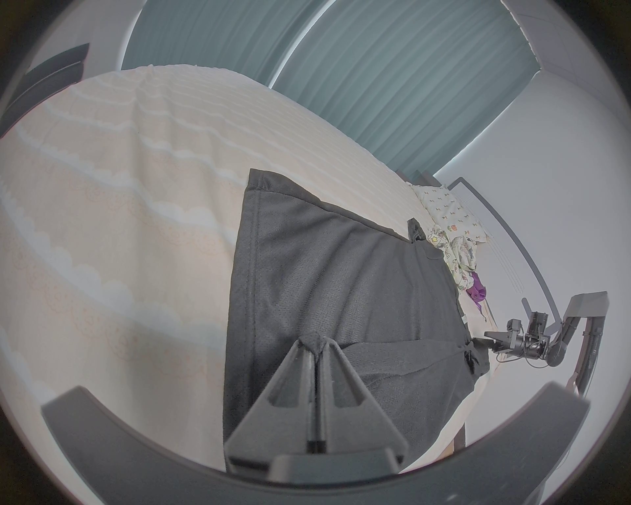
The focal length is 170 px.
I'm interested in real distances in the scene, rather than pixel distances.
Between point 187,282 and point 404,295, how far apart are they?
251 mm

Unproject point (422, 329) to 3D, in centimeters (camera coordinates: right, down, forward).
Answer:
(15.0, 10.8, 20.3)

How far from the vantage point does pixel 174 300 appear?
8.0 cm

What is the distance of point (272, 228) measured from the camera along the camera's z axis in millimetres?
153

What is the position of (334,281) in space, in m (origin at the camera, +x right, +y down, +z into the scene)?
(0.018, 0.027, 0.159)

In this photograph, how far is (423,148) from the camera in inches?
54.13

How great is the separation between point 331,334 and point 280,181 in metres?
0.170

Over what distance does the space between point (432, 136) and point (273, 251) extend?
78.50 inches

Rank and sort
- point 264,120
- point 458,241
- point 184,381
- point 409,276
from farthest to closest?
point 458,241, point 264,120, point 409,276, point 184,381

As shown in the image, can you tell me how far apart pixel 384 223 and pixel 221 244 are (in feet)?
1.077

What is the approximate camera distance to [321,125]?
2.287ft

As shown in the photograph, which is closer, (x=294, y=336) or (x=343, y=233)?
(x=294, y=336)

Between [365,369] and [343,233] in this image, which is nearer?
[365,369]

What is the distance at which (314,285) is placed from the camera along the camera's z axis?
14.3 centimetres

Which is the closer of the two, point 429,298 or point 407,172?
point 429,298

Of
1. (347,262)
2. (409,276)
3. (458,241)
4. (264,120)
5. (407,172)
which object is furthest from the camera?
(407,172)

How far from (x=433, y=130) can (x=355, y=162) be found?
1.459 m

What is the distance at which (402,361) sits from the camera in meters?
0.145

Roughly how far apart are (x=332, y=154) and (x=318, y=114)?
3.667 ft

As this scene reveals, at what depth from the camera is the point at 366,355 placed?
127 mm

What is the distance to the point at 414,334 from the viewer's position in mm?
186

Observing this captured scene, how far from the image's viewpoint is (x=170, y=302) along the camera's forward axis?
0.078 metres

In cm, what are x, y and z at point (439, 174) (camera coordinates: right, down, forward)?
(137.5, -86.0, 152.1)
